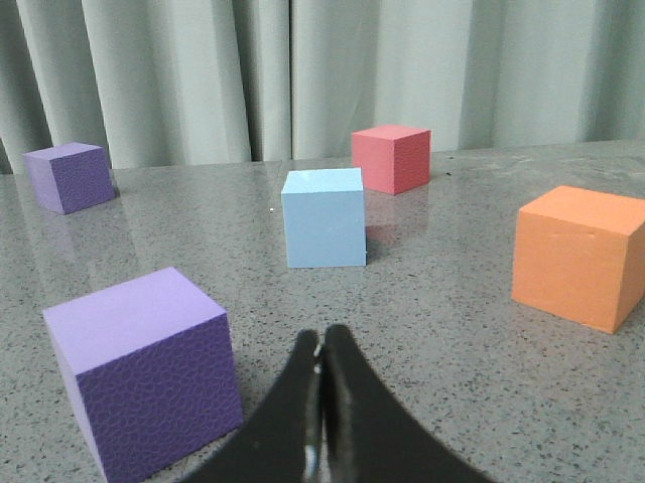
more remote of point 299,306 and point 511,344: Point 299,306
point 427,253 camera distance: 39.1 cm
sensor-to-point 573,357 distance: 26.3 cm
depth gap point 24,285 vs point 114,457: 18.6 cm
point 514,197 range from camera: 49.7 cm
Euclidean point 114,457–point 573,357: 22.6 cm
